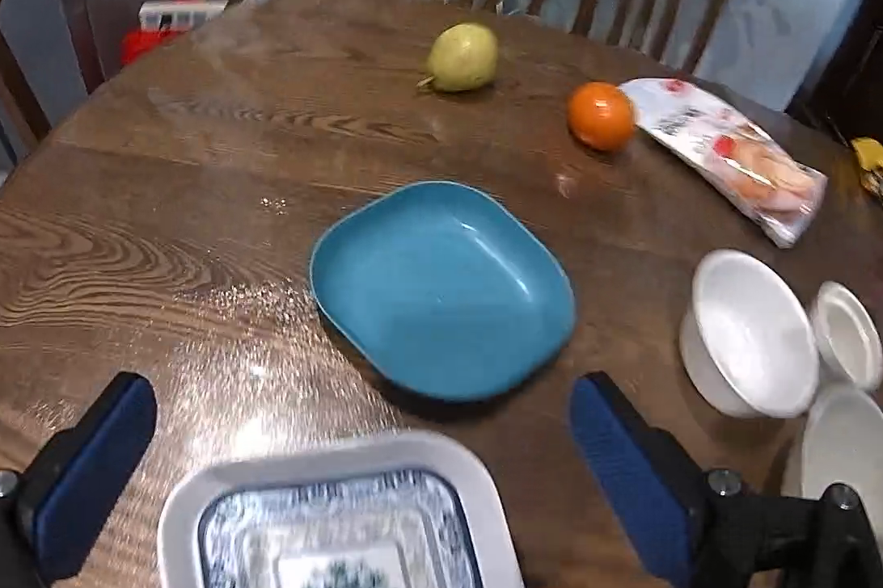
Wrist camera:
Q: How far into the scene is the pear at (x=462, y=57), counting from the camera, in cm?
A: Roughly 39.5 centimeters.
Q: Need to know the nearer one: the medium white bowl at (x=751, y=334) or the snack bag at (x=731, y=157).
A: The medium white bowl is closer.
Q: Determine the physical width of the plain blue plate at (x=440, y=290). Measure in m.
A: My estimate is 0.134 meters.
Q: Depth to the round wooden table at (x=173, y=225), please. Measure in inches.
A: Looks like 11.8 inches.
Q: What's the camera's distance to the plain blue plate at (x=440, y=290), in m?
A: The plain blue plate at (x=440, y=290) sits about 0.285 meters away.
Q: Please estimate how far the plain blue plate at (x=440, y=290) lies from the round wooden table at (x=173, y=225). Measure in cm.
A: Approximately 17.1 centimeters.
